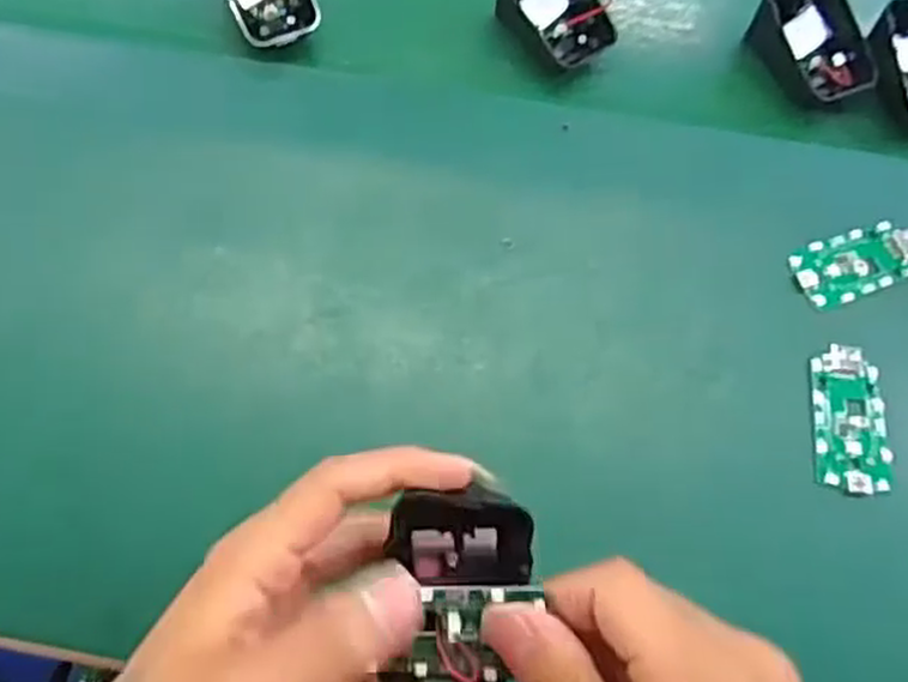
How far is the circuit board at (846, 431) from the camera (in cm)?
38.1
